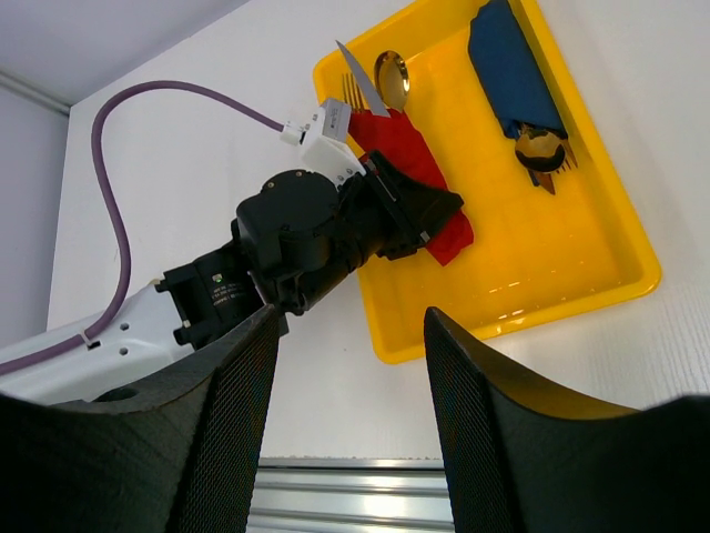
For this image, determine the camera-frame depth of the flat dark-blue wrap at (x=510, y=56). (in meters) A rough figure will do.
0.45 m.
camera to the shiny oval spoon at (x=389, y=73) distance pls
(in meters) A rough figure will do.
0.44 m.
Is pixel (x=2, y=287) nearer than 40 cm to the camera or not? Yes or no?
No.
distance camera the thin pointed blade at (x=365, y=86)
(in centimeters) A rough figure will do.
43 cm.
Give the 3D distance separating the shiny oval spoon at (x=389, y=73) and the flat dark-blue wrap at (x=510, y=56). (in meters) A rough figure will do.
0.13 m.
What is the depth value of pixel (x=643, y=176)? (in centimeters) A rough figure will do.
39 cm.
